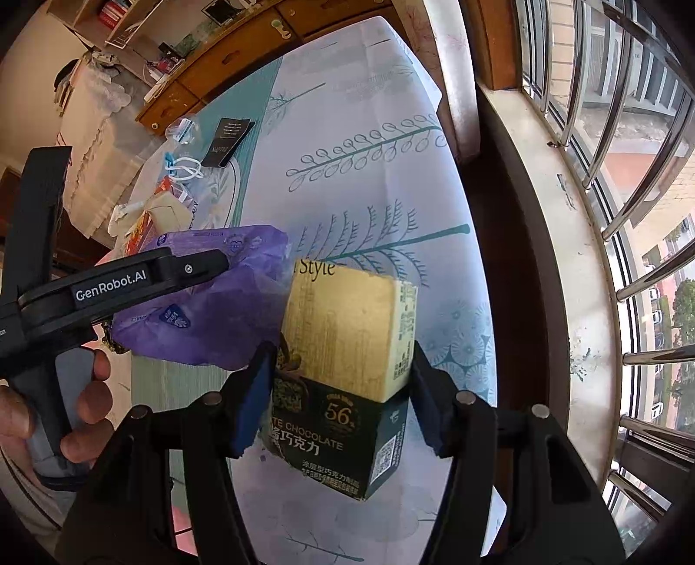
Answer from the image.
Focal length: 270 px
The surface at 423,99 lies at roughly 18.0 centimeters from the camera.
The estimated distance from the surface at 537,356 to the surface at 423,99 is 73.4 centimeters.
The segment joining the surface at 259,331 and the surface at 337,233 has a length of 8.2 centimeters.
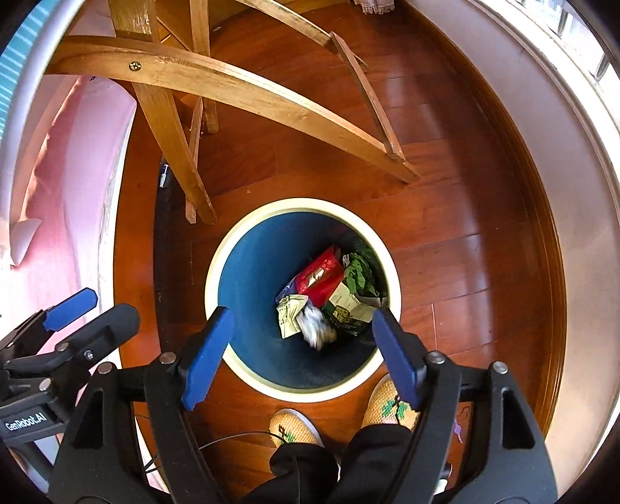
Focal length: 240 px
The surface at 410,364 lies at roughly 7.0 centimeters from the camera.
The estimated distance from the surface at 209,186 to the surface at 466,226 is 70.6 centimeters.
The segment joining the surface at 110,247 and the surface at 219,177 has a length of 39.1 centimeters.
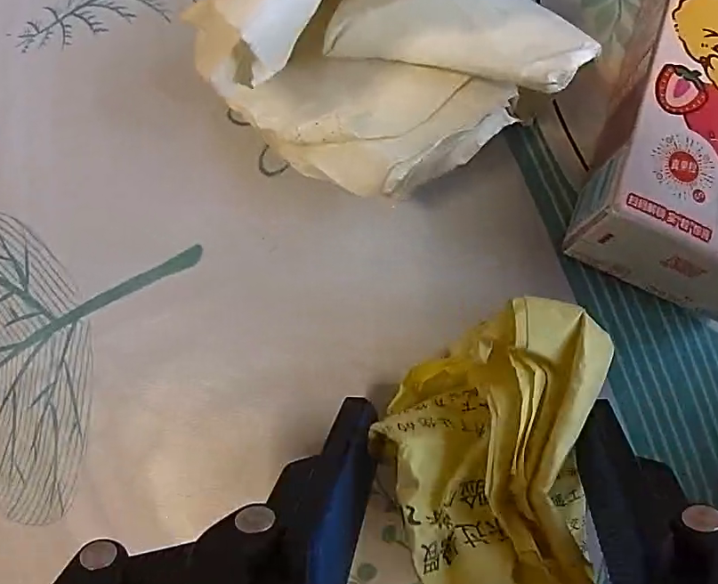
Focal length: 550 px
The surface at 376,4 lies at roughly 9.8 centimeters from the camera.
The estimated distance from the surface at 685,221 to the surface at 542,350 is 4.1 centimeters.
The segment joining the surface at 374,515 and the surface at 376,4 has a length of 11.6 centimeters.
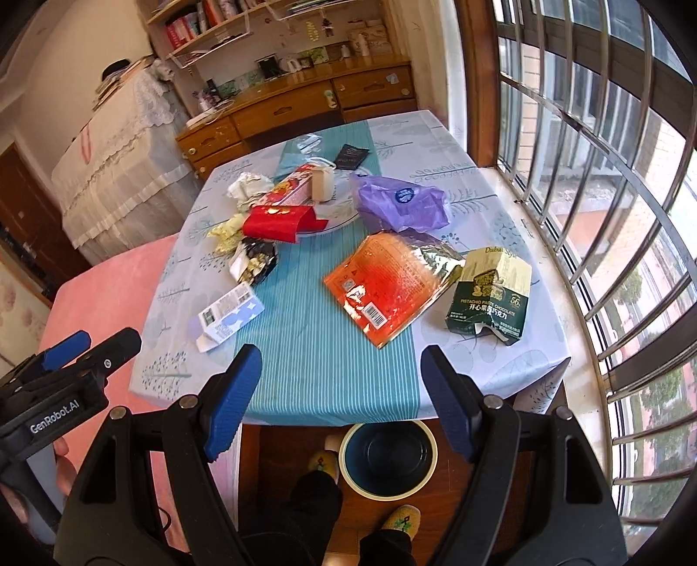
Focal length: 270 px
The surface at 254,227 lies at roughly 38.0 centimeters from the camera.
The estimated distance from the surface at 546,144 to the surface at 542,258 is 35.8 centimeters.
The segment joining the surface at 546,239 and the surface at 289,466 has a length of 116.3 centimeters.
